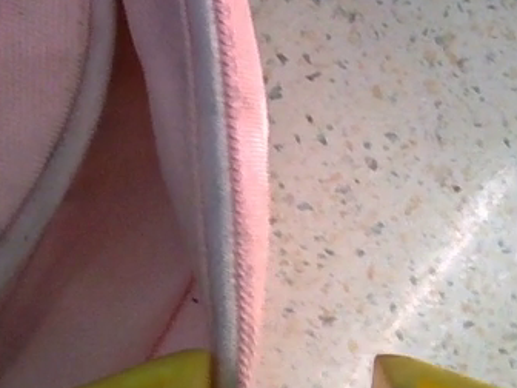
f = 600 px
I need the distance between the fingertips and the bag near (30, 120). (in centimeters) Around 8.8cm
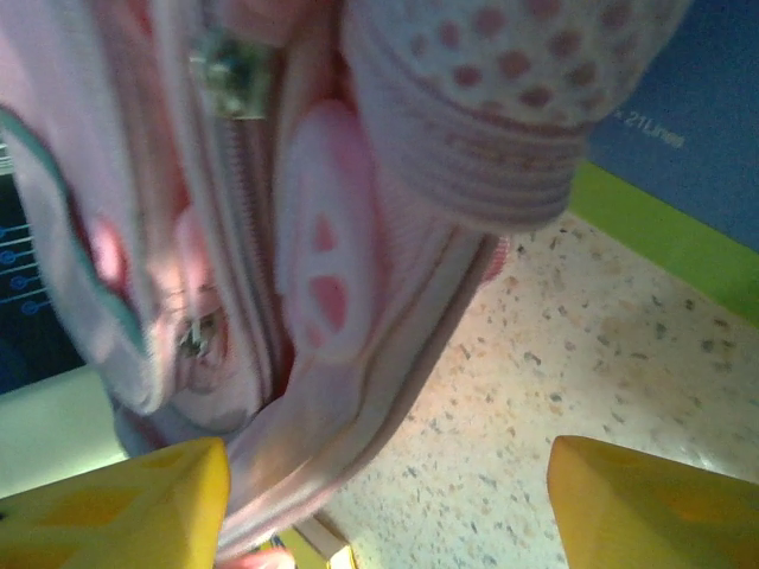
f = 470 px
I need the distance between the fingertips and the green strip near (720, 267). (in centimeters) Around 6.8cm
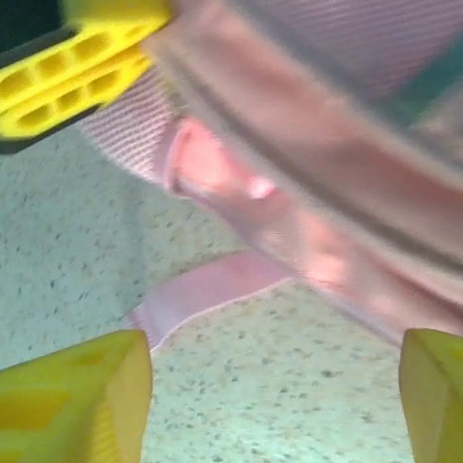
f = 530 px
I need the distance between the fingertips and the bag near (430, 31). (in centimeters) Around 9.7cm
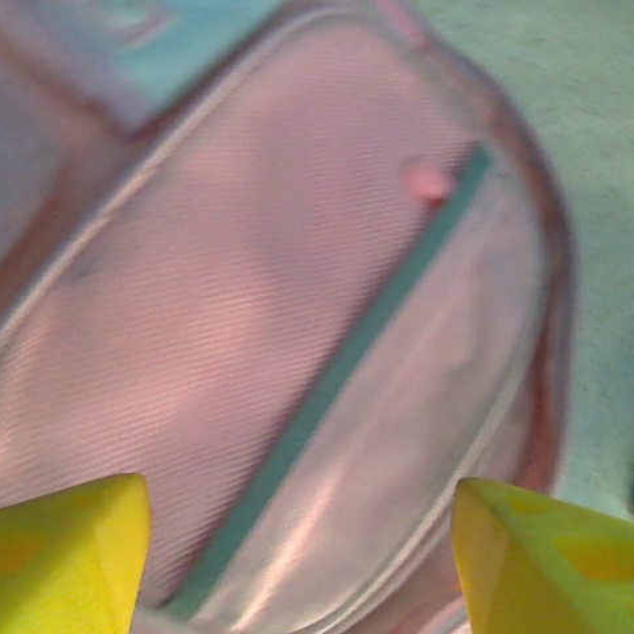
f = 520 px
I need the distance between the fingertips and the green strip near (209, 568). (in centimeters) Around 7.9cm
